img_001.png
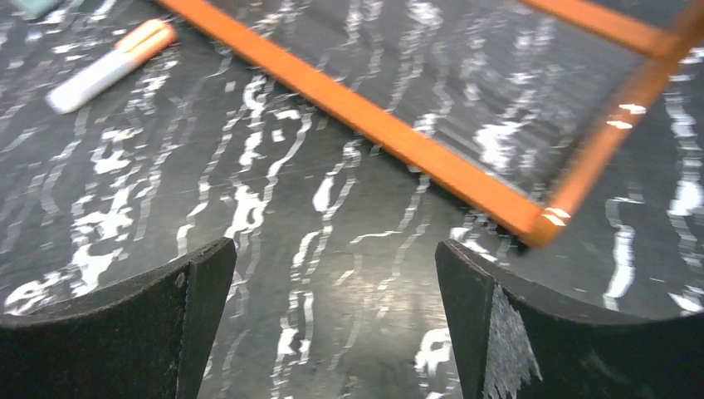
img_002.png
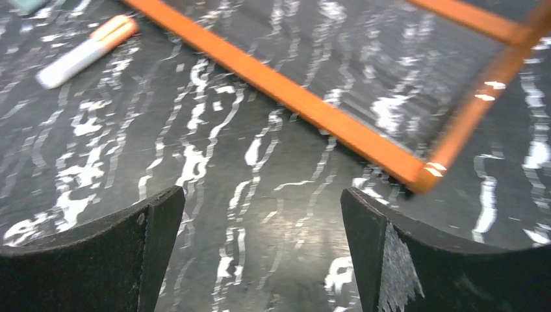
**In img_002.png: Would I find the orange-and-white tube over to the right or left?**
left

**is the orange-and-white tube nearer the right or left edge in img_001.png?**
left

